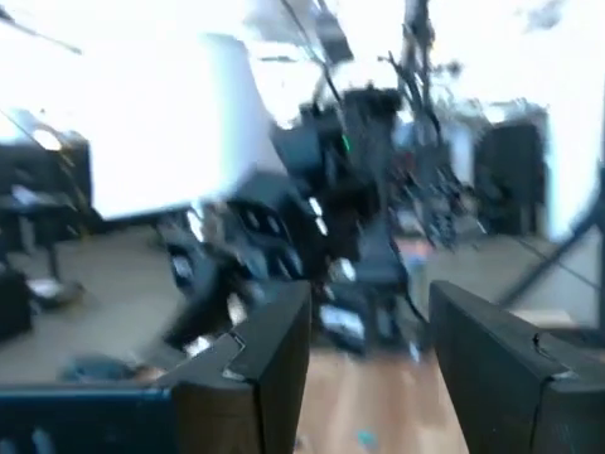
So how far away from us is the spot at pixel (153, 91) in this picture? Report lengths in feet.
1.6 feet

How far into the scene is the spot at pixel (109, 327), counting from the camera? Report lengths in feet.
10.9 feet

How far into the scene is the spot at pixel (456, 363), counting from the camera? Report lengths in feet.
0.3 feet

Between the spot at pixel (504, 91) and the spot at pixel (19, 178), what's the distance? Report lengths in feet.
15.7 feet

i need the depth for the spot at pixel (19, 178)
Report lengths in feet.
12.6 feet

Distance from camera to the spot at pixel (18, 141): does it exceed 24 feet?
No

